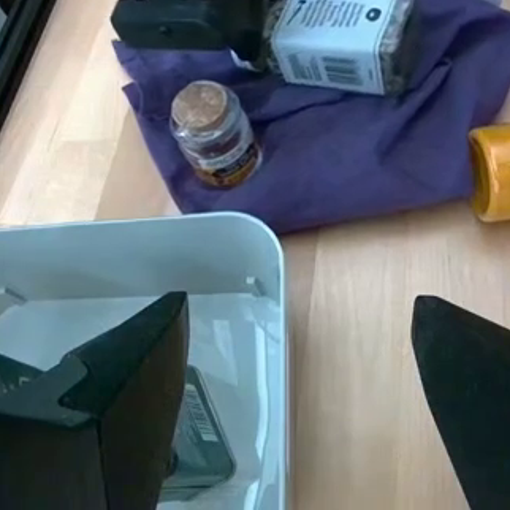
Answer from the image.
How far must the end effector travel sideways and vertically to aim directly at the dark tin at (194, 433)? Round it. You'd go 1 inch left and 4 inches down.
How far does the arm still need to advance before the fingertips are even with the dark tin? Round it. 3 inches or so.
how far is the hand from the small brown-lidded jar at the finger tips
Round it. The gap is 7 inches.
